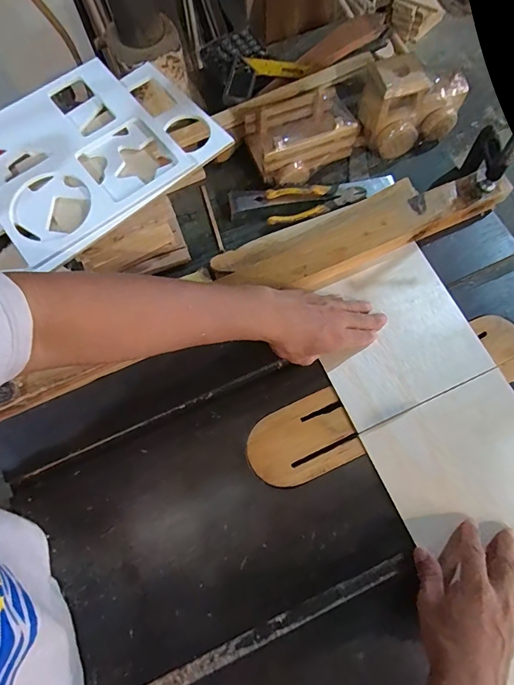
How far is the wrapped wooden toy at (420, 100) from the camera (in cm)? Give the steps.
Edge pixels: (358, 103), (463, 103)
Real span ≈ 14.8 cm
Apparent span = 463 - 358 = 105 px
Focal length ≈ 420 px
Distance from the camera = focal length × real span / apparent span = 420 × 14.8 / 105 = 59.2 cm
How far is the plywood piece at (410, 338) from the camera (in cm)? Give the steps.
Edge pixels: (325, 371), (456, 304)
Real span ≈ 19.7 cm
Apparent span = √((456 - 325)² + (371 - 304)²) = 147 px
Distance from the camera = focal length × real span / apparent span = 420 × 19.7 / 147 = 56.3 cm
